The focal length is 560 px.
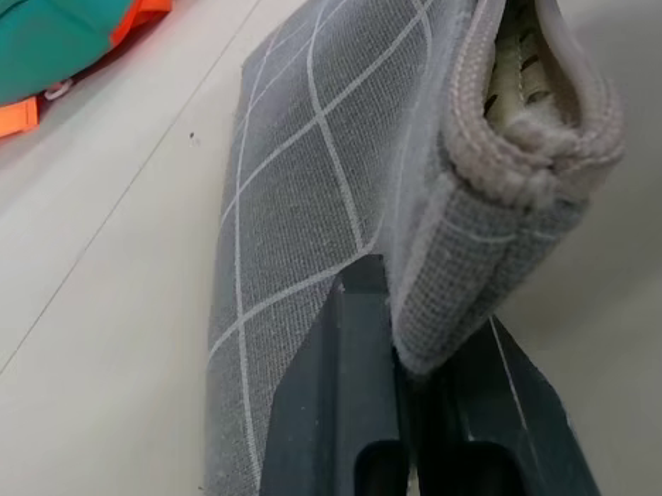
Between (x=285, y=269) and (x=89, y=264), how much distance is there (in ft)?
0.579

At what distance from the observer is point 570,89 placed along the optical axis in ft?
0.215

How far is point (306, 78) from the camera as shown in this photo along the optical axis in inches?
6.14

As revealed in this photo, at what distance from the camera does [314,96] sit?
0.149 metres

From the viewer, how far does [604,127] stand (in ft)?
0.193

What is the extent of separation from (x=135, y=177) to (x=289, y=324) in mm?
215

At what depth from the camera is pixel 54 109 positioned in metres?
0.481

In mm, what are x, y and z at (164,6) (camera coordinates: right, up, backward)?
(-134, 195, -448)

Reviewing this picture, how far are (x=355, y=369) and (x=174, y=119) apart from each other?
0.284 meters

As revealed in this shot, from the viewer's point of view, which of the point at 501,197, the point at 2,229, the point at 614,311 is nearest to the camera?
the point at 501,197

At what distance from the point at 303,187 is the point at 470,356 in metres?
0.081

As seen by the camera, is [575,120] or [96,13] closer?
[575,120]

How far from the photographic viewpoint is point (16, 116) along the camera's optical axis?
1.578ft

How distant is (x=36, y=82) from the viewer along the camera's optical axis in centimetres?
45.9

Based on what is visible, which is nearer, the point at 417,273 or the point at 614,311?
the point at 417,273

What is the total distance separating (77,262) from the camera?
27.8 centimetres

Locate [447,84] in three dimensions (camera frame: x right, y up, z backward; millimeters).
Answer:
(13, 19, -63)

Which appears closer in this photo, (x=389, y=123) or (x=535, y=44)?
(x=535, y=44)

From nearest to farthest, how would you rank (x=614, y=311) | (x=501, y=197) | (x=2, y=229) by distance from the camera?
(x=501, y=197) → (x=614, y=311) → (x=2, y=229)

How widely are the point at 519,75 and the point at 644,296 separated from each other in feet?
0.200

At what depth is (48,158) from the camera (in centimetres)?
41.3

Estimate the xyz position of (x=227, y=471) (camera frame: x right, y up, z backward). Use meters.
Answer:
(-0.020, -0.044, -0.111)

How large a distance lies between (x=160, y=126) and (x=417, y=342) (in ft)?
0.961
